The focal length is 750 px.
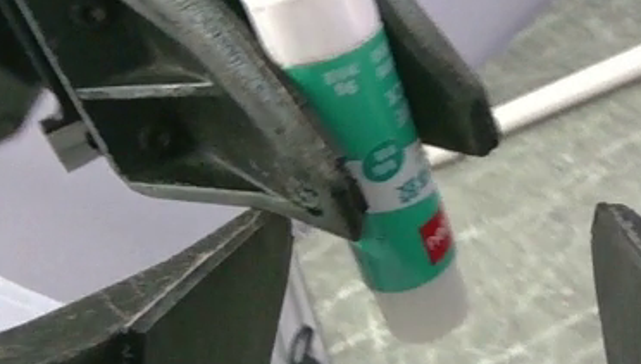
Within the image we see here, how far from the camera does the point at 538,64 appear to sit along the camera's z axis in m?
0.739

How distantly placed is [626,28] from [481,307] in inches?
11.90

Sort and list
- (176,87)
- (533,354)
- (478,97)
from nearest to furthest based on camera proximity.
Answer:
(478,97), (176,87), (533,354)

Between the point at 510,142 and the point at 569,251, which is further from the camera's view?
the point at 510,142

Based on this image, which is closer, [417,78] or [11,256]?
[417,78]

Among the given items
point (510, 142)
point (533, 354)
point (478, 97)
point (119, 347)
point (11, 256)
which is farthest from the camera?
point (11, 256)

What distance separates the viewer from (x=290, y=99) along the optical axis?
0.396 feet

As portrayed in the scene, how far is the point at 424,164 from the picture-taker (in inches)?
5.15

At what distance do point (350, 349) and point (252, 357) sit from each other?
589 mm

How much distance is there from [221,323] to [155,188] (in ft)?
0.204

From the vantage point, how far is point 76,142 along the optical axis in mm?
183

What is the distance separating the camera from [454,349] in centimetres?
61.4

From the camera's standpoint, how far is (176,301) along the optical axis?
0.331 ft

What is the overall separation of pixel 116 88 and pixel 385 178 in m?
0.067

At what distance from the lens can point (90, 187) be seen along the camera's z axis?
0.809 m

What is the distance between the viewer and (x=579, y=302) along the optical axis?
1.791ft

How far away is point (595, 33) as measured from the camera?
701 mm

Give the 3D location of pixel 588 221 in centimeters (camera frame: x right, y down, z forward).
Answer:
(21.6, 3.3, 58.0)

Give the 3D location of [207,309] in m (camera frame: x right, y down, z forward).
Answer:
(-0.015, 0.017, 0.111)

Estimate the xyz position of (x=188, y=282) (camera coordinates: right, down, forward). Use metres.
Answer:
(-0.017, 0.013, 0.108)

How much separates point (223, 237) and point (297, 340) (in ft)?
2.067

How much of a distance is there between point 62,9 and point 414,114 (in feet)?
0.258

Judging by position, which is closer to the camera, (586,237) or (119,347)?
(119,347)
